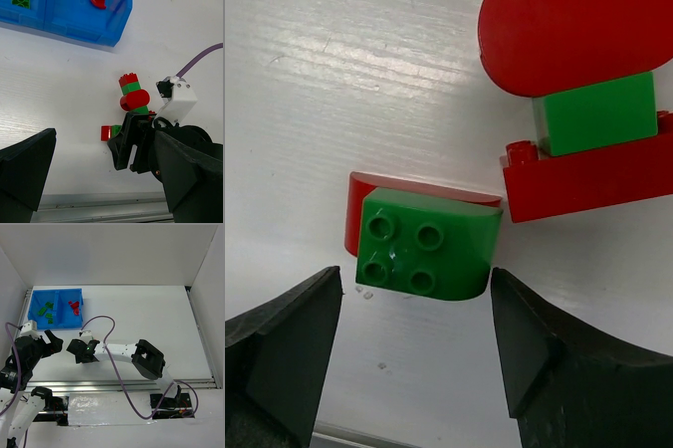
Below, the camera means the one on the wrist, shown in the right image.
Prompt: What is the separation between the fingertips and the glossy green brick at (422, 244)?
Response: 27 mm

